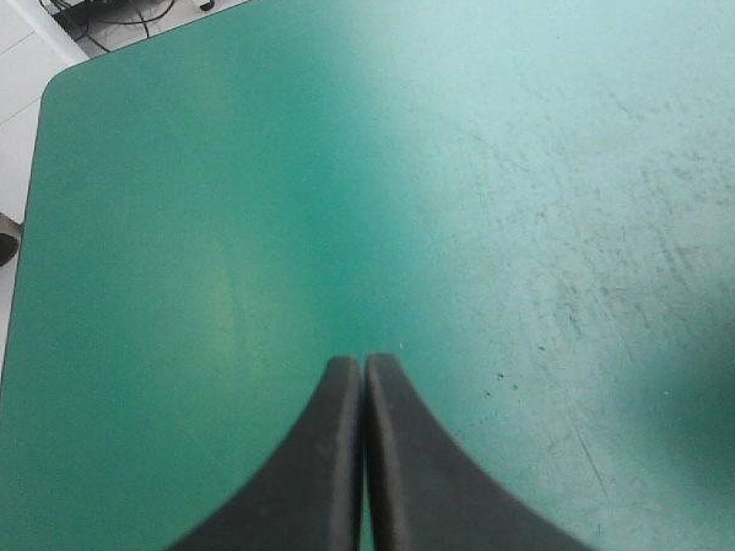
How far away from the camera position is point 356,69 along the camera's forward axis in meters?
0.513

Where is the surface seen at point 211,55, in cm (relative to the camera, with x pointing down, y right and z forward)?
(-21.1, -14.9, 57.0)

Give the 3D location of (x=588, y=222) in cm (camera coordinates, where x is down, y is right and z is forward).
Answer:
(-3.5, 14.3, 39.7)

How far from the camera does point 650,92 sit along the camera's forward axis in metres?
0.428

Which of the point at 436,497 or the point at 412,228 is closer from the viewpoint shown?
the point at 436,497

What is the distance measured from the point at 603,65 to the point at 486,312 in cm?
21.4

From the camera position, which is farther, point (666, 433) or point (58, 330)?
point (58, 330)

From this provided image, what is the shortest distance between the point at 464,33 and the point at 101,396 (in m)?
0.399

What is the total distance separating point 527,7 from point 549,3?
1.7 centimetres

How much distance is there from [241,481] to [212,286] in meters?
0.143

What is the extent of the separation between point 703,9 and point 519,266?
0.814 feet

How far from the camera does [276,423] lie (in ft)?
1.287

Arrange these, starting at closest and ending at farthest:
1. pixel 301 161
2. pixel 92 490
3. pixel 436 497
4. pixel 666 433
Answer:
pixel 436 497, pixel 666 433, pixel 92 490, pixel 301 161

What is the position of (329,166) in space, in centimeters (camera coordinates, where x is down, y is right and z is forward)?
(-8.7, -3.0, 47.5)

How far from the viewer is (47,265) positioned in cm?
50.7

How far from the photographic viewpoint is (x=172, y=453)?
40.3 centimetres

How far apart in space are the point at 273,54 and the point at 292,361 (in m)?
0.298

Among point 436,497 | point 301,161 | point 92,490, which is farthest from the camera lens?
point 301,161

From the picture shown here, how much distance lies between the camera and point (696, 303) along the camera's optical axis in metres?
0.359

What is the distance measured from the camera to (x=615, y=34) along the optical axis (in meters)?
0.458

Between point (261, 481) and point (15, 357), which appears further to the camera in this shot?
point (15, 357)

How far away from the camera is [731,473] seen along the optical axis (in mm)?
320

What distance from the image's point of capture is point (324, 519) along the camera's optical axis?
2.67 inches
